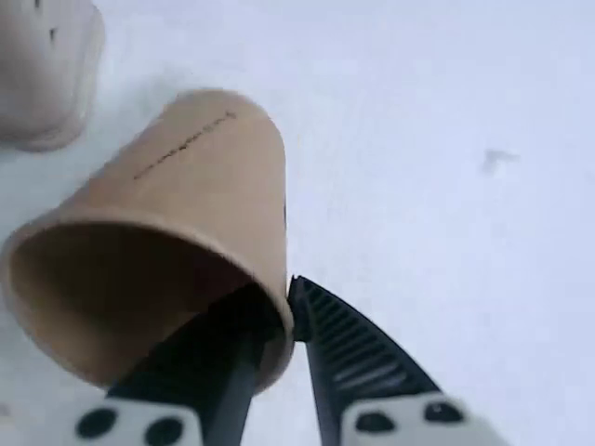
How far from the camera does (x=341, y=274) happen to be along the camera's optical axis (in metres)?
0.208

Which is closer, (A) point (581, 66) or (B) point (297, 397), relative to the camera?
(B) point (297, 397)

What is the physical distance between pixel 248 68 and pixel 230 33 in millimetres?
20

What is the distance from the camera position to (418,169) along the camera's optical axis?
0.231m

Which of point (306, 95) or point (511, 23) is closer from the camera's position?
point (306, 95)

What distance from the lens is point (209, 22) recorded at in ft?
0.688

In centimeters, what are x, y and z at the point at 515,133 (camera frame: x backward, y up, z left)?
(-25.5, 5.5, -12.7)

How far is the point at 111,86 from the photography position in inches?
7.49

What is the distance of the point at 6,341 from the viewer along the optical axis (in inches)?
6.41

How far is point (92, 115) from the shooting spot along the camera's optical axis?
7.30 inches

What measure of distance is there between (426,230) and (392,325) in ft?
0.177

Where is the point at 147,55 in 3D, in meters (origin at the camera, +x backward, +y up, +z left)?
(-0.197, 0.079, 0.075)

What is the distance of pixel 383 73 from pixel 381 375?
7.43 inches

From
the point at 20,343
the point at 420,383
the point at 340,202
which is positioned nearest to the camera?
the point at 420,383

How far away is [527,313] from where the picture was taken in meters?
0.235

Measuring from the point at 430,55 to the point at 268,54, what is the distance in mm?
99

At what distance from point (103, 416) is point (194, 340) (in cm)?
2.8

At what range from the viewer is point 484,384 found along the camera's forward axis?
0.219 m

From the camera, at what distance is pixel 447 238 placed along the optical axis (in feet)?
0.750

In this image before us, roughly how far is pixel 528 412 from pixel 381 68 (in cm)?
20.3

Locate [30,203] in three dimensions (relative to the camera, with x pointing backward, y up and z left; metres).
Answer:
(-0.173, 0.008, 0.113)

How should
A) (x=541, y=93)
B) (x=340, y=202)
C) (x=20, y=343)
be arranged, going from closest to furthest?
(x=20, y=343)
(x=340, y=202)
(x=541, y=93)

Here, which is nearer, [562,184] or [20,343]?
[20,343]
